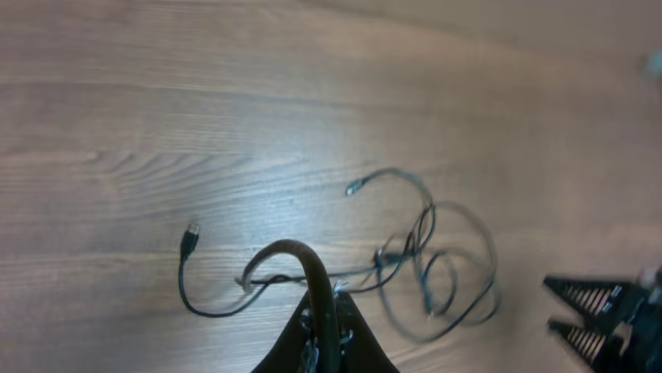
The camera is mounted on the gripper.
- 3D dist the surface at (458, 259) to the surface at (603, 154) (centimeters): 44.0
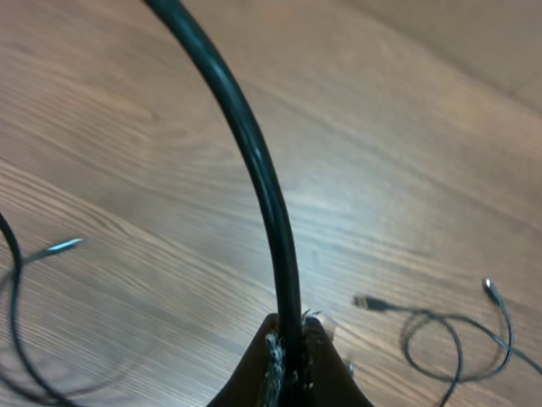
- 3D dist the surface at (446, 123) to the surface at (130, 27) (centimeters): 41.2
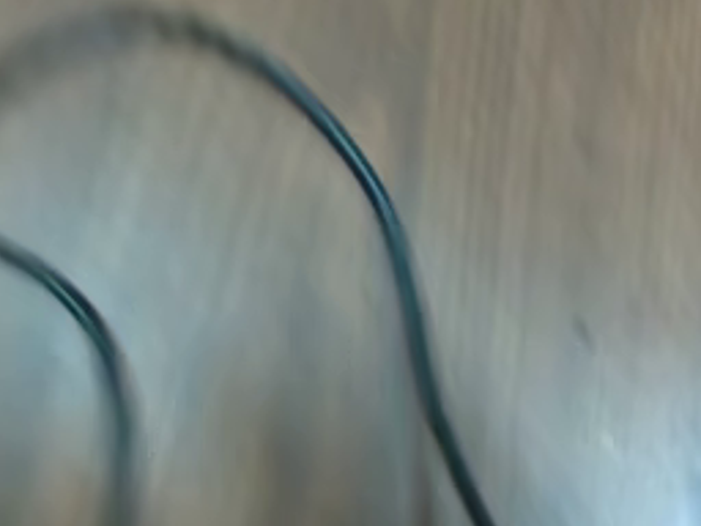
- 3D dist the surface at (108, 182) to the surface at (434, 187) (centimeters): 8.6
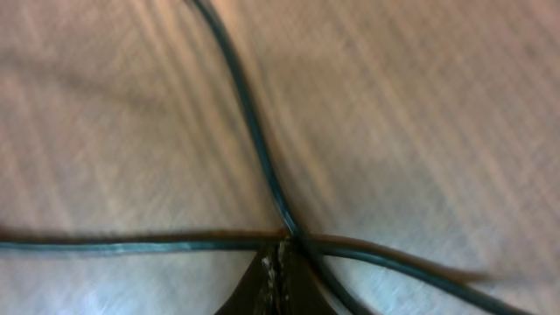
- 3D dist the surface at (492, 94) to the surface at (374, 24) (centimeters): 5.5
